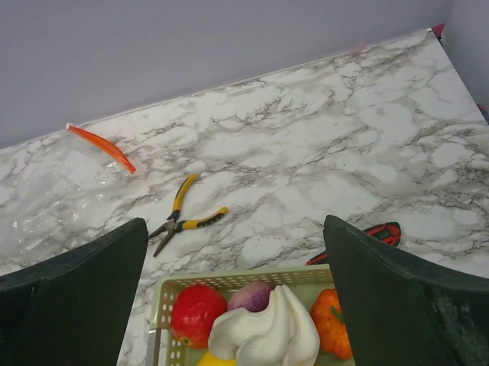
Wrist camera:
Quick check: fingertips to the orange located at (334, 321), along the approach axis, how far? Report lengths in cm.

2.2 centimetres or so.

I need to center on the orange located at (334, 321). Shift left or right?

My answer: right.

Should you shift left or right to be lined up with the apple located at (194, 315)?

Should be left.

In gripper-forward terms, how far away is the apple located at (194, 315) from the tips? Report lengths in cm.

Roughly 3.7 centimetres ahead of the tips.

